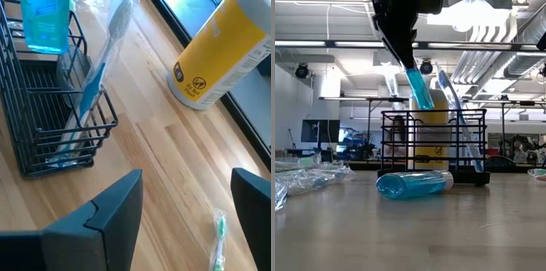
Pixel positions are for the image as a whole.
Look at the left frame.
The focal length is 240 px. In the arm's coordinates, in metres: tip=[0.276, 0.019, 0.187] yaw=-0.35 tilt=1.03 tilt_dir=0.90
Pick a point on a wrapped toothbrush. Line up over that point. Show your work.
Wrapped toothbrush: at (94, 78)
Where the gripper would land: (89, 244)
Gap right in the picture ≈ -0.044 m (as if seen from straight overhead; perspective puts the point's pixel right of the landing spot)
Gap up in the picture ≈ 0.117 m
Picture right, in the arm's axes = (cos(yaw), sin(yaw)) = (cos(-0.35), sin(-0.35)) = (0.939, -0.343)
Picture up, in the arm's axes = (-sin(yaw), cos(yaw)) = (0.343, 0.939)
Move = gap right · picture right + gap up · picture up = -0.044 · (0.939, -0.343) + 0.117 · (0.343, 0.939) = (-0.001, 0.125) m
New position = tip + move = (0.276, 0.019) + (-0.001, 0.125) = (0.275, 0.144) m
Distance to move = √((-0.001)² + 0.125²) = 0.125 m
Lined up before moving (within 0.02 m)? 0.125 ≥ 0.02, so no
